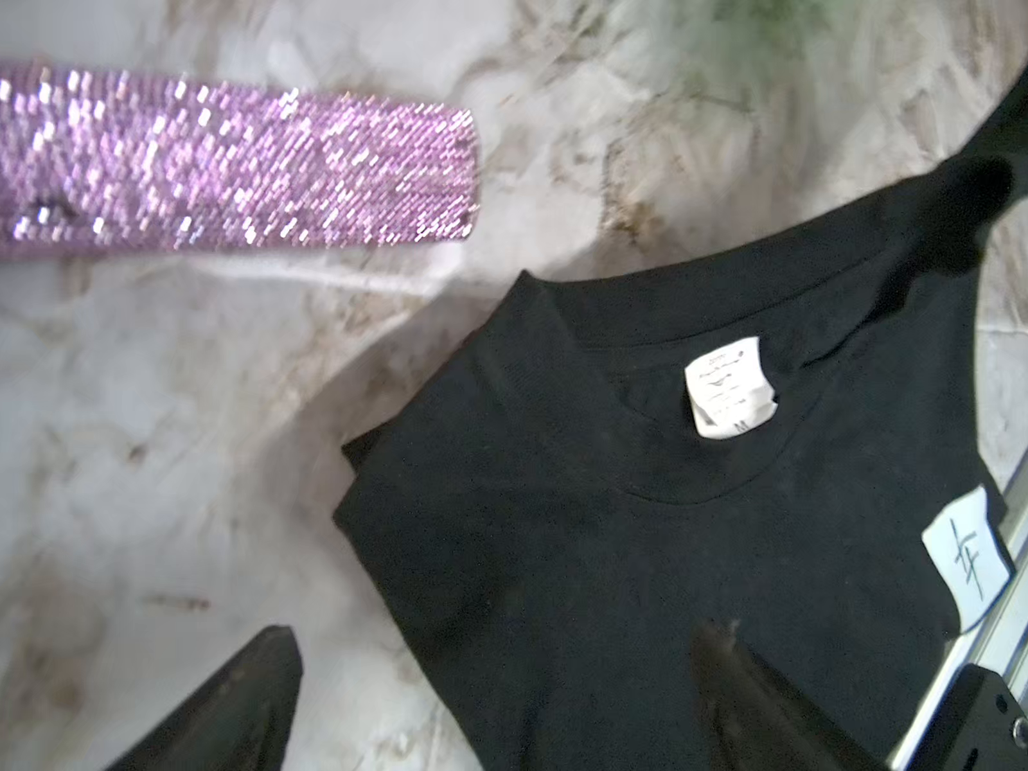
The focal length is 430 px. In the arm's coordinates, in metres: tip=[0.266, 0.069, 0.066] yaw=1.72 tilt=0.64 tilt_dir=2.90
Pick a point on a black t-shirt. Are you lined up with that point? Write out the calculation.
Black t-shirt: at (554, 528)
Spot straight below the gripper: (468, 592)
Gap right in the picture ≈ 0.028 m
Gap up in the picture ≈ 0.016 m
Picture right, in the arm's axes = (cos(yaw), sin(yaw)) = (cos(1.72), sin(1.72)) = (-0.149, 0.989)
Picture up, in the arm's axes = (-sin(yaw), cos(yaw)) = (-0.989, -0.149)
Move = gap right * picture right + gap up * picture up = 0.028 * (-0.149, 0.989) + 0.016 * (-0.989, -0.149) = (-0.020, 0.025) m
Goal = tip + move = (0.266, 0.069) + (-0.020, 0.025) = (0.246, 0.094) m
Distance to move = sqrt((-0.020)^2 + 0.025^2) = 0.032 m
Lined up (within 0.02 m)? 0.032 >= 0.02, so no
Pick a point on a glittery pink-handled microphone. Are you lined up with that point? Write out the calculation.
Glittery pink-handled microphone: at (44, 159)
Spot straight below the gripper: (468, 592)
Gap right in the picture ≈ -0.101 m
Gap up in the picture ≈ 0.101 m
Picture right, in the arm's axes = (cos(yaw), sin(yaw)) = (cos(1.72), sin(1.72)) = (-0.149, 0.989)
Picture up, in the arm's axes = (-sin(yaw), cos(yaw)) = (-0.989, -0.149)
Move = gap right * picture right + gap up * picture up = -0.101 * (-0.149, 0.989) + 0.101 * (-0.989, -0.149) = (-0.085, -0.115) m
Goal = tip + move = (0.266, 0.069) + (-0.085, -0.115) = (0.181, -0.046) m
Distance to move = sqrt((-0.085)^2 + (-0.115)^2) = 0.143 m
Lined up (within 0.02 m)? 0.143 >= 0.02, so no
